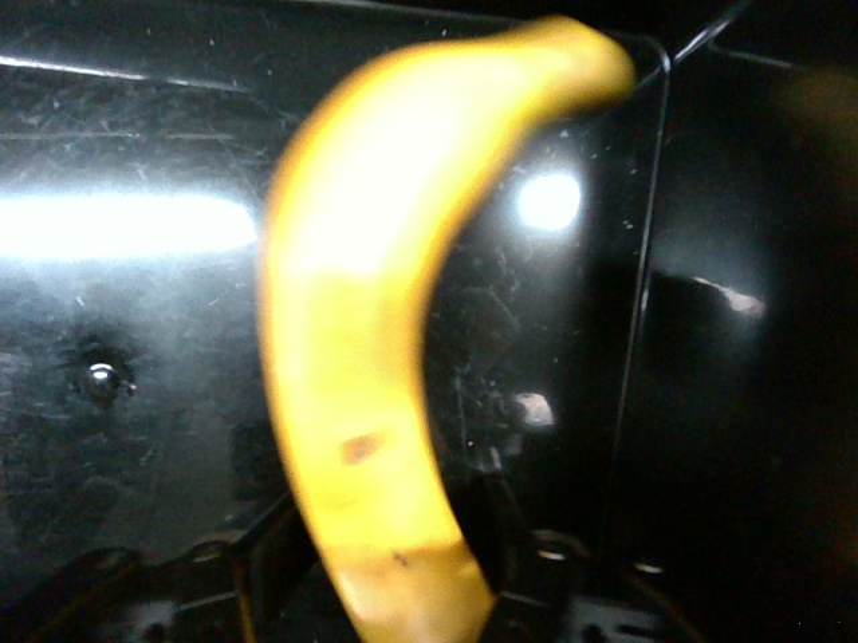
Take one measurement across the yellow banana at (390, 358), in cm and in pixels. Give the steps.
Actual size ≈ 11.7 cm
Edge pixels: (331, 578), (478, 39)
Size in the image = √((478 - 331)² + (578 - 39)²) = 559 px
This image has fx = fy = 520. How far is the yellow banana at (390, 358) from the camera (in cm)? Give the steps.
Distance from the camera = focal length · actual size / size in the image = 520 · 11.7 / 559 = 10.9 cm
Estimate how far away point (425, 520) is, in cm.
10.9
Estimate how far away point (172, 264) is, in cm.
14.5
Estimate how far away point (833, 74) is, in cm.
12.1
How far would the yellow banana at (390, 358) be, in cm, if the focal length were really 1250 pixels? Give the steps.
Distance from the camera = focal length · actual size / size in the image = 1250 · 11.7 / 559 = 26.2 cm
